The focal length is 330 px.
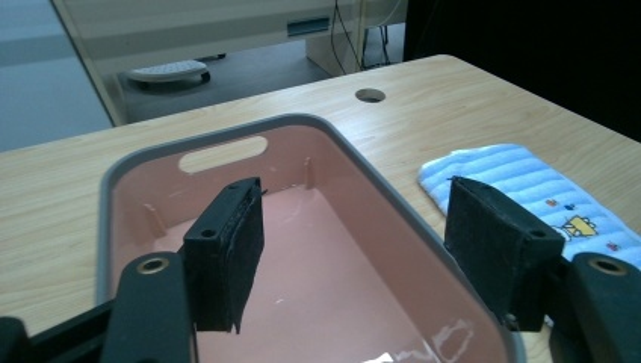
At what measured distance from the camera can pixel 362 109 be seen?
0.502m

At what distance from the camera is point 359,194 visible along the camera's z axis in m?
0.279

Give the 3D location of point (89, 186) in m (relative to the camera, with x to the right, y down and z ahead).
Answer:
(-0.265, 0.006, 0.373)

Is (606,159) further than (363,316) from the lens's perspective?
Yes

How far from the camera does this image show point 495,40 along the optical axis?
1.220 m

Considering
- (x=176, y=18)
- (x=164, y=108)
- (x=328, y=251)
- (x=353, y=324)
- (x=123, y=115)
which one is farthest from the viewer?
(x=164, y=108)

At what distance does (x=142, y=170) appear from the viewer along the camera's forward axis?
279mm

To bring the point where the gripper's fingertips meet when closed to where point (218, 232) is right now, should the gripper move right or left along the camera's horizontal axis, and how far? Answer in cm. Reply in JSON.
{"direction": "left", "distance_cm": 3.1}

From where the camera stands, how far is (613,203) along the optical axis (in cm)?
35.4

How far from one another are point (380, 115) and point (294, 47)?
6.449 ft

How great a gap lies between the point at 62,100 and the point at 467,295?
1.469 metres

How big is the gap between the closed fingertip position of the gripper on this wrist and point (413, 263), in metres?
0.140

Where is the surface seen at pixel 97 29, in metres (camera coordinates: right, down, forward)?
(-0.783, -0.534, 1.140)

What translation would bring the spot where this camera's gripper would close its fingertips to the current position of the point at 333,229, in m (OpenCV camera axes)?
(0.003, 0.039, 0.207)

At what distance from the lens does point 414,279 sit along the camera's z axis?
0.768ft

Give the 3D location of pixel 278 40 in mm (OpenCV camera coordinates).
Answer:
(-190, -641, 1481)

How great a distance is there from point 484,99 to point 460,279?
42.8 centimetres

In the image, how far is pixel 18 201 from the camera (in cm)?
35.5

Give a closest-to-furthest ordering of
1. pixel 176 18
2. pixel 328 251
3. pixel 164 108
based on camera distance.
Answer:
pixel 328 251
pixel 176 18
pixel 164 108

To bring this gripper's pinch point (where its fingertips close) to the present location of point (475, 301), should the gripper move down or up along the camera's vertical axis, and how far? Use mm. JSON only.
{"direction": "down", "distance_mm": 60}

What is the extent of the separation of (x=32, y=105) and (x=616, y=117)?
6.047 ft

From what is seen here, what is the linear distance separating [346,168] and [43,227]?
0.311 meters

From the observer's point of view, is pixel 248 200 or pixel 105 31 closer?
pixel 248 200

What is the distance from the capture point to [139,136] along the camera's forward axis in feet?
1.473

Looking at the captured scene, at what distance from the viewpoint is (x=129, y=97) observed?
5.659ft

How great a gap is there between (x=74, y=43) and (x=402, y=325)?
1.396 meters

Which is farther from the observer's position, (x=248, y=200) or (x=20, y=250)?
(x=20, y=250)
